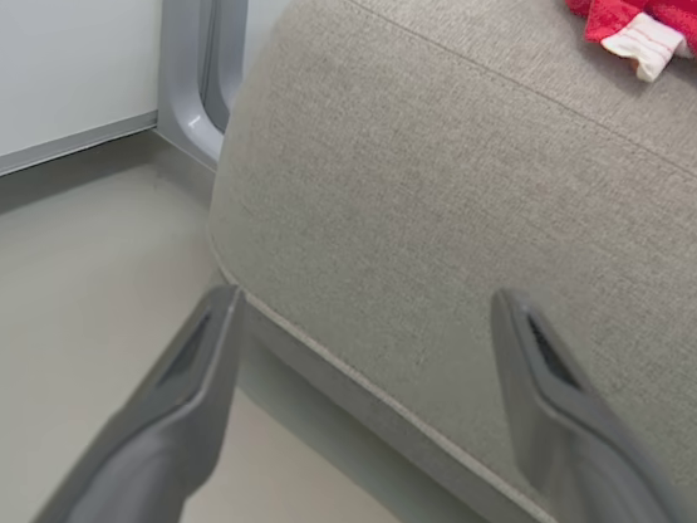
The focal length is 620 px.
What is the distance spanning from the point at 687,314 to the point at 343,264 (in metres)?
0.186

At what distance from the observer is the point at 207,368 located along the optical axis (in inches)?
3.27

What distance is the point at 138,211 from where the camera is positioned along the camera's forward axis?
0.651 m

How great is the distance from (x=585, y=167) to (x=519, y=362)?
22.8 centimetres

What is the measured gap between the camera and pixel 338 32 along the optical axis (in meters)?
0.347

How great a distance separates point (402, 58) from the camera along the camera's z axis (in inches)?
12.91

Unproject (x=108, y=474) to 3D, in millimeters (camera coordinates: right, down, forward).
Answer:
(-27, 24, 68)

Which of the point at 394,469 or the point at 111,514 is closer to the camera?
the point at 111,514

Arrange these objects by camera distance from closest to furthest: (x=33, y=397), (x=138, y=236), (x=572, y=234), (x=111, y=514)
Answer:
(x=111, y=514)
(x=572, y=234)
(x=33, y=397)
(x=138, y=236)

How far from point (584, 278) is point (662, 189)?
5.4cm

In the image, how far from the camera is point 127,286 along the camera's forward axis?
570 millimetres

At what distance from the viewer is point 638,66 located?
0.295 metres

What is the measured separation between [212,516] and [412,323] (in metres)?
0.211

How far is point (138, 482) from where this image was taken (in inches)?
2.70

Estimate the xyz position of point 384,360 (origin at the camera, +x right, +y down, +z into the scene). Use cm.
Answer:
(2.4, 6.2, 38.6)

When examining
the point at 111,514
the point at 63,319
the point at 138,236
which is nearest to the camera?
the point at 111,514

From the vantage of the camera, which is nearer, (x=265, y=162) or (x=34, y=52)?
(x=265, y=162)

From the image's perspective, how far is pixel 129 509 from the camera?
66mm

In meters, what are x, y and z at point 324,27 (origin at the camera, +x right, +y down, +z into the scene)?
(-0.013, -0.134, 0.352)

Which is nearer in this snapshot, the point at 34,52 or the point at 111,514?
the point at 111,514

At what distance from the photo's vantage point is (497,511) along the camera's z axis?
0.403 metres

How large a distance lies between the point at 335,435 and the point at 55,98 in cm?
38.8

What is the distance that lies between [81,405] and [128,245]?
0.619 feet
